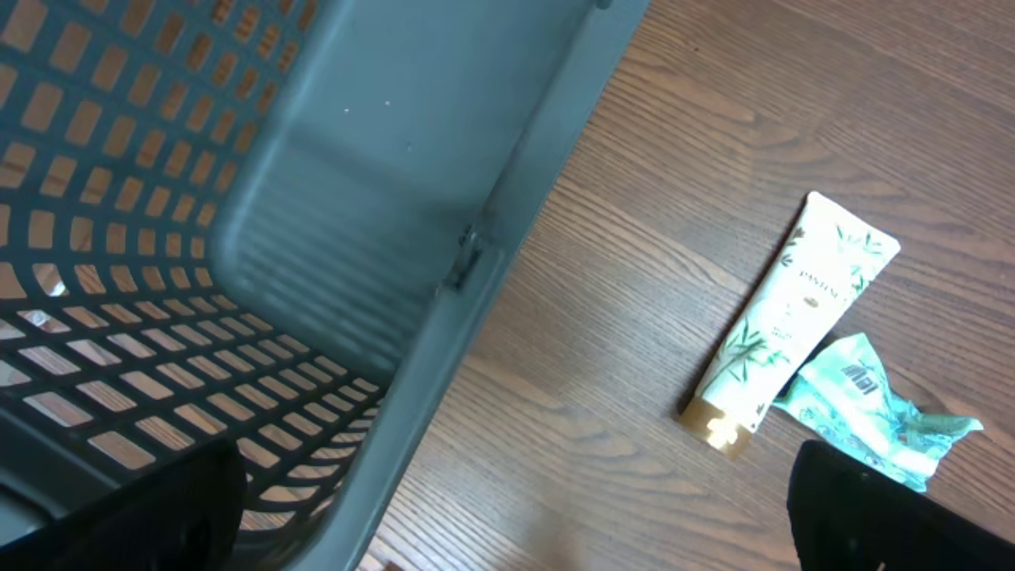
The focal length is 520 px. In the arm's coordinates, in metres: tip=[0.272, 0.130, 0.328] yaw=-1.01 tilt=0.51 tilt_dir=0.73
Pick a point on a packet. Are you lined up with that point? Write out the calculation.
Packet: at (841, 398)
Spot straight below the gripper: (547, 347)
Offset right in the picture ≈ 0.218 m
Offset up in the picture ≈ -0.033 m
Picture right, in the arm's axes = (cos(yaw), sin(yaw)) = (cos(-1.01), sin(-1.01)) = (0.532, -0.847)
Picture up, in the arm's axes = (-sin(yaw), cos(yaw)) = (0.847, 0.532)
Move = offset right · picture right + offset up · picture up = 0.218 · (0.532, -0.847) + (-0.033) · (0.847, 0.532) = (0.088, -0.202) m
Goal = tip + move = (0.272, 0.130) + (0.088, -0.202) = (0.360, -0.072) m
Length of the move = √(0.088² + (-0.202)²) = 0.220 m
Lined up (within 0.02 m)? 0.220 ≥ 0.02, so no
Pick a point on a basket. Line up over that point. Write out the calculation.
Basket: at (283, 159)
Spot straight below the gripper: (547, 347)
Offset right in the picture ≈ -0.239 m
Offset up in the picture ≈ 0.165 m
Picture right, in the arm's axes = (cos(yaw), sin(yaw)) = (cos(-1.01), sin(-1.01)) = (0.532, -0.847)
Picture up, in the arm's axes = (-sin(yaw), cos(yaw)) = (0.847, 0.532)
Move = offset right · picture right + offset up · picture up = -0.239 · (0.532, -0.847) + 0.165 · (0.847, 0.532) = (0.013, 0.290) m
Goal = tip + move = (0.272, 0.130) + (0.013, 0.290) = (0.285, 0.420) m
Length of the move = √(0.013² + 0.290²) = 0.290 m
Lined up before moving (within 0.02 m)? 0.290 ≥ 0.02, so no
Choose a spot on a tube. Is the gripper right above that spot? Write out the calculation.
Tube: at (836, 252)
Spot straight below the gripper: (547, 347)
Offset right in the picture ≈ 0.220 m
Offset up in the picture ≈ 0.076 m
Picture right, in the arm's axes = (cos(yaw), sin(yaw)) = (cos(-1.01), sin(-1.01)) = (0.532, -0.847)
Picture up, in the arm's axes = (-sin(yaw), cos(yaw)) = (0.847, 0.532)
Move = offset right · picture right + offset up · picture up = 0.220 · (0.532, -0.847) + 0.076 · (0.847, 0.532) = (0.181, -0.146) m
Goal = tip + move = (0.272, 0.130) + (0.181, -0.146) = (0.453, -0.016) m
Length of the move = √(0.181² + (-0.146)²) = 0.233 m
Lined up (within 0.02 m)? 0.233 ≥ 0.02, so no
